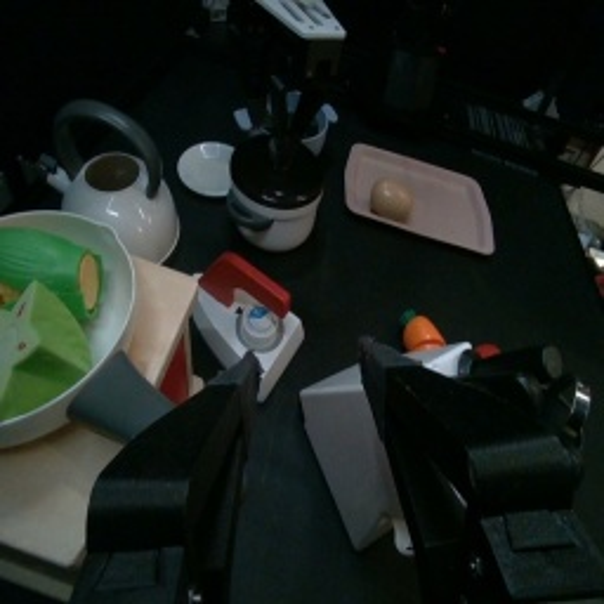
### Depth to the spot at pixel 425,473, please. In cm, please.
8.1 cm.

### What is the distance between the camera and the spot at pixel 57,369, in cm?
19.1 cm.

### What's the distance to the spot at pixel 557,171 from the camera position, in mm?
725 mm.

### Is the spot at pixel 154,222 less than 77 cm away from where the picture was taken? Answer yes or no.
Yes.

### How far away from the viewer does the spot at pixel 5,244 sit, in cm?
21.9 cm.

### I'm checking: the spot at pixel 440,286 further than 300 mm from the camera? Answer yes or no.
Yes.

